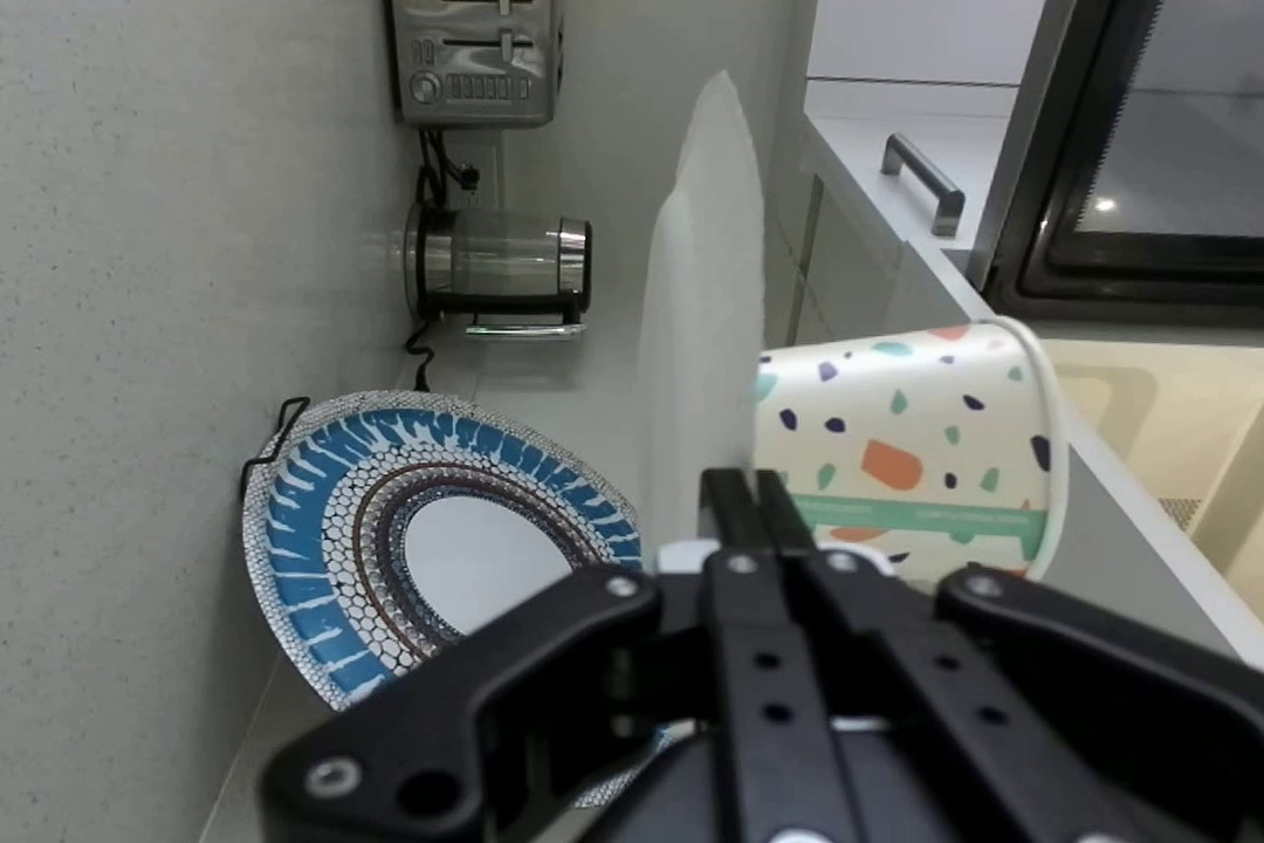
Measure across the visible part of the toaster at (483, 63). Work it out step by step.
True size ≈ 19.0 cm
Edges: (397, 63), (561, 63)
Apparent size = 561 − 397 = 164 px
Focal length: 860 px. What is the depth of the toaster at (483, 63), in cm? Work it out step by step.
Depth = focal length × true size / apparent size = 860 × 19.0 / 164 = 99.6 cm
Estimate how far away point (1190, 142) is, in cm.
55.2
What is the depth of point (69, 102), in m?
0.416
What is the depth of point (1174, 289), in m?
0.593
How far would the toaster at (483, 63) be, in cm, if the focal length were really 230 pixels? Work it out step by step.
Depth = focal length × true size / apparent size = 230 × 19.0 / 164 = 26.6 cm
